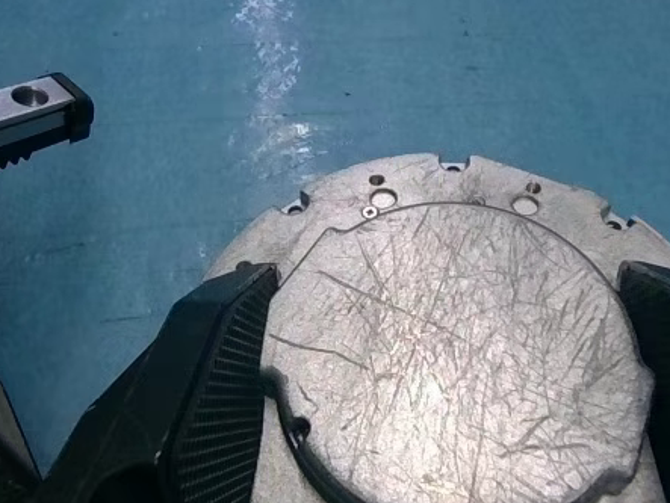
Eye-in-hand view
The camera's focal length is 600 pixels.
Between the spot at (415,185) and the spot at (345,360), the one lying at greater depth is the spot at (415,185).
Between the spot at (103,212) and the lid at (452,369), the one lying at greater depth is the spot at (103,212).
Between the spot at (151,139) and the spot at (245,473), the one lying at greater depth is the spot at (151,139).
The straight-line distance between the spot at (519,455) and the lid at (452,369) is 0.015 m.
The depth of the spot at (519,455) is 0.079 m.
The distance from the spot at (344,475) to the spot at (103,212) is 0.105 m.
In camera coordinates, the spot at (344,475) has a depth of 0.079 m.
